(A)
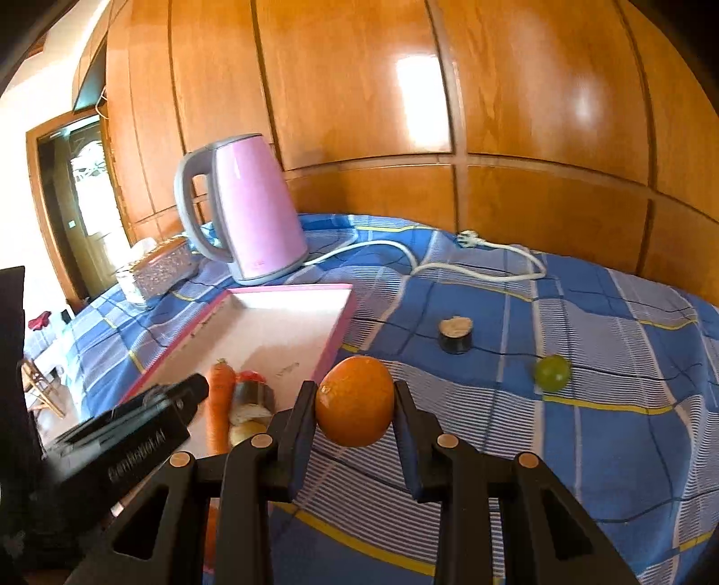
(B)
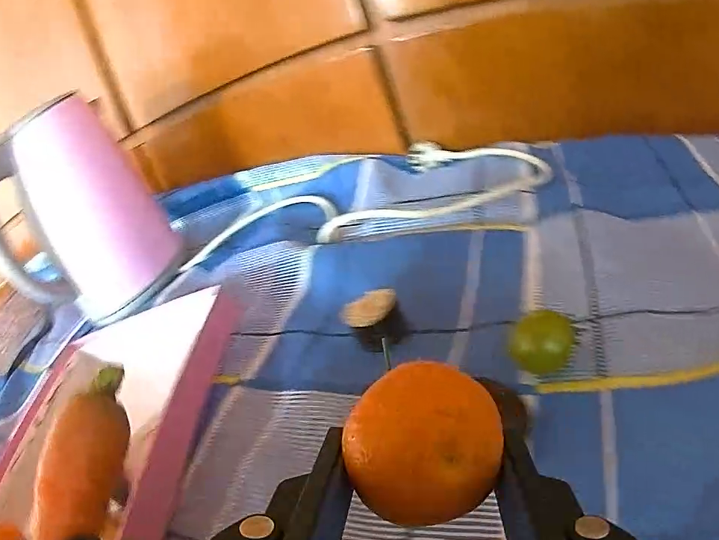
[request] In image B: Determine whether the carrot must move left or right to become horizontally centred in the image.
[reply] right
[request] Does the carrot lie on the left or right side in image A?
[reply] left
